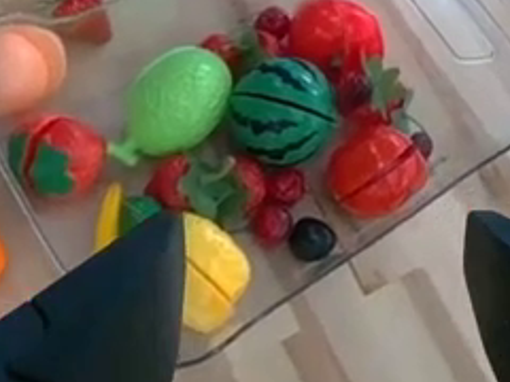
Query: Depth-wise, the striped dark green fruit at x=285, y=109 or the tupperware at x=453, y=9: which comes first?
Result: The striped dark green fruit
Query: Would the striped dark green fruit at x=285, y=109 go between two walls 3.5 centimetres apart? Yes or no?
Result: No
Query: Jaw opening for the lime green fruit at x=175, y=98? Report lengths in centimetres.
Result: Roughly 5.1 centimetres
